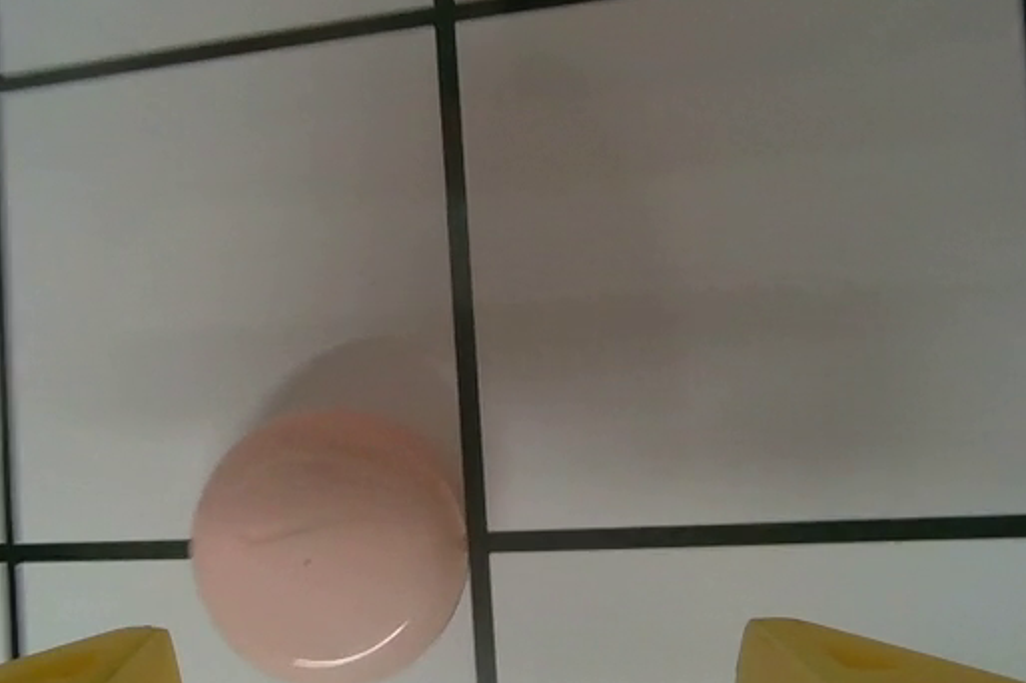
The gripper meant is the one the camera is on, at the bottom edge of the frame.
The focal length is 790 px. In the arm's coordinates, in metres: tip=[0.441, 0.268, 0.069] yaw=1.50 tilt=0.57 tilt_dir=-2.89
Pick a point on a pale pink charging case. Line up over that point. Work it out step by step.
Pale pink charging case: pixel (330, 548)
Going straight down, the gripper lands at: (512, 582)
Error right in the picture: about -0.027 m
Error up in the picture: about 0.009 m
Picture right, in the arm's axes = (cos(yaw), sin(yaw)) = (cos(1.50), sin(1.50)) = (0.071, 0.997)
Picture up, in the arm's axes = (-sin(yaw), cos(yaw)) = (-0.997, 0.071)
Move = error right * picture right + error up * picture up = -0.027 * (0.071, 0.997) + 0.009 * (-0.997, 0.071) = (-0.011, -0.026) m
Goal = tip + move = (0.441, 0.268) + (-0.011, -0.026) = (0.430, 0.242) m
Distance to move = sqrt((-0.011)^2 + (-0.026)^2) = 0.028 m
Lined up already (within 0.02 m)? 0.028 >= 0.02, so no
